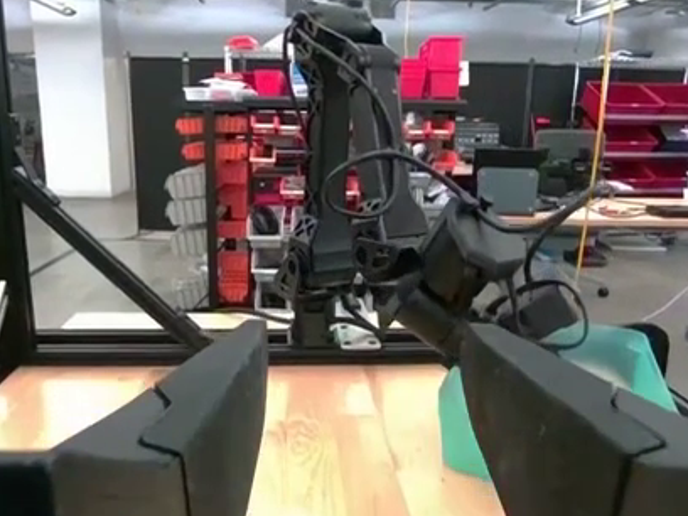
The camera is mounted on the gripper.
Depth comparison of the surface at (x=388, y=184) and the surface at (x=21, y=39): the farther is the surface at (x=21, y=39).
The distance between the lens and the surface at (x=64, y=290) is 3.07 m.
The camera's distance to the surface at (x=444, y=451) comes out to 0.47 m.
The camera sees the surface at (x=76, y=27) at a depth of 4.56 m.
